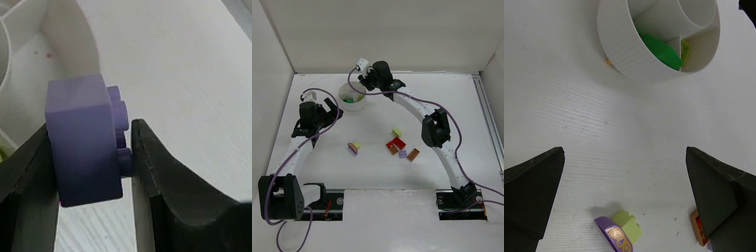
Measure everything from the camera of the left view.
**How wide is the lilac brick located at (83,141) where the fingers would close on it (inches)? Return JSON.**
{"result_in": 0.9}

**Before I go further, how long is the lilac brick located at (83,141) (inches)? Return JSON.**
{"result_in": 1.6}

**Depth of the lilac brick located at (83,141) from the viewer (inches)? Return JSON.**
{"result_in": 4.8}

